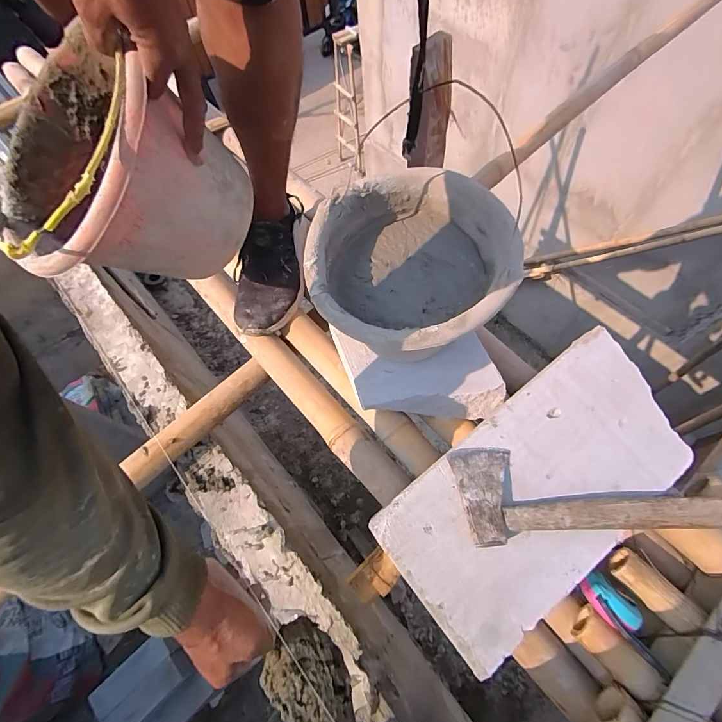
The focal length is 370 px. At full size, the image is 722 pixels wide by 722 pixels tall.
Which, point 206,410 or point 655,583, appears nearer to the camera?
point 655,583

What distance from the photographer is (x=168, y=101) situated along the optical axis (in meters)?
0.401

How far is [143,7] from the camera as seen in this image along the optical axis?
310mm

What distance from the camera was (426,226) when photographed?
51.0cm

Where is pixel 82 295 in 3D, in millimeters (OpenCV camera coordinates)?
(-673, -160, 917)

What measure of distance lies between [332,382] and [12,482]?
0.437 metres

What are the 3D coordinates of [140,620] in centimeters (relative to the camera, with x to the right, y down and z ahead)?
(-18.1, 21.4, 30.5)

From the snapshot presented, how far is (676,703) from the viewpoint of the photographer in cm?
37.1

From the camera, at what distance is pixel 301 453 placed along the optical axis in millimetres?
1283

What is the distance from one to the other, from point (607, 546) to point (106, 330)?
101.6 centimetres

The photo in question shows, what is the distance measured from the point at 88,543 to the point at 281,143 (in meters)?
0.536

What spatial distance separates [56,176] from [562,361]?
730 mm

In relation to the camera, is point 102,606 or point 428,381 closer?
point 102,606

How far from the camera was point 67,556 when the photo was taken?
255mm

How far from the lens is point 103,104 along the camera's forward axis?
19.74 inches

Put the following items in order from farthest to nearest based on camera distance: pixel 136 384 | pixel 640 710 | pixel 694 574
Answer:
pixel 136 384 > pixel 694 574 > pixel 640 710

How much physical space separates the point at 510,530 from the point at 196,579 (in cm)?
33.7

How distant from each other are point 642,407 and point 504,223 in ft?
1.005

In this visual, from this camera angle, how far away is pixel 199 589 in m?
0.357

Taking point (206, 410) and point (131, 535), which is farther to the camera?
point (206, 410)

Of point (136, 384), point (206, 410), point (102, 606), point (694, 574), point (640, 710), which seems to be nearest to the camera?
point (102, 606)

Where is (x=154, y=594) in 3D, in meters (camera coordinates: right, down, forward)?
(-0.169, 0.192, 0.304)

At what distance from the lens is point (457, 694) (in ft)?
3.063
